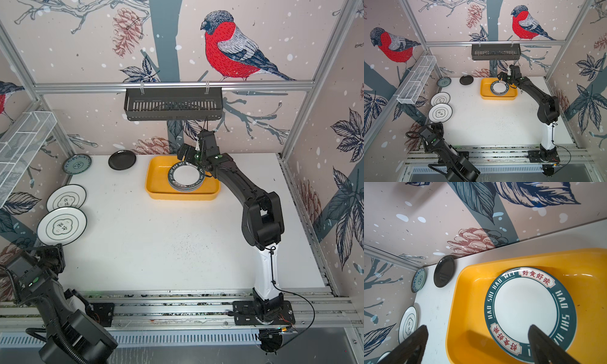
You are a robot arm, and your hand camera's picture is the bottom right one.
Is the bin at 593,270 still farther away than 20 cm along the line the tool tip is pointing?

No.

Give the lateral move that would center the gripper on the bin at 593,270. Report lengths in centimeters. No need to be exact. Use signs: + is right.

+22

